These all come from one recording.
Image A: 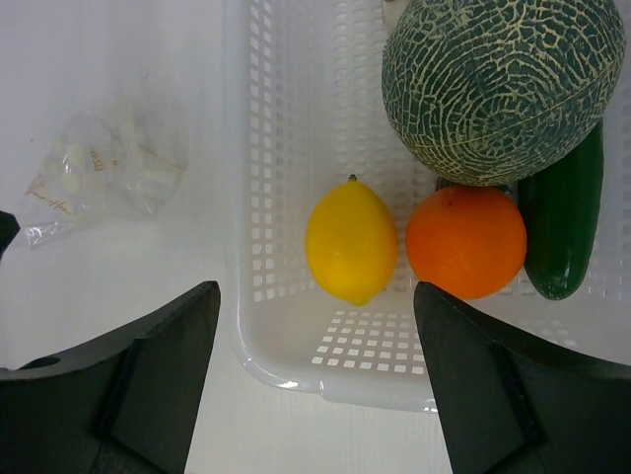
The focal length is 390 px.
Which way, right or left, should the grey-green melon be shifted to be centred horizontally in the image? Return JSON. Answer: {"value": "left"}
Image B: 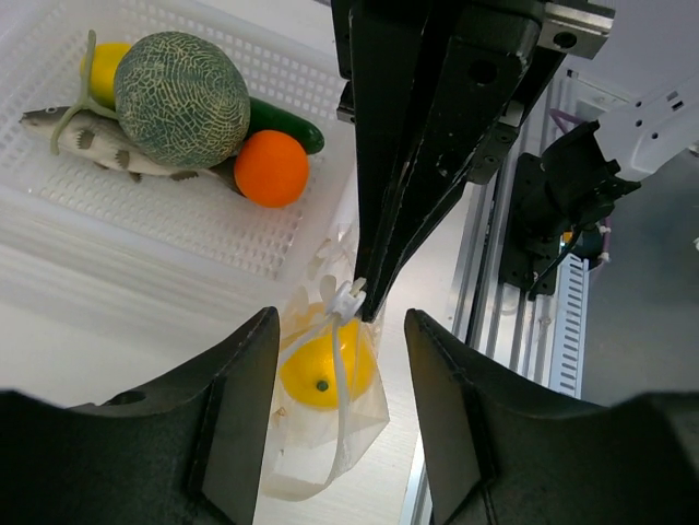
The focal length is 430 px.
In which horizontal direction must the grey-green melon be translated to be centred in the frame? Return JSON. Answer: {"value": "right"}
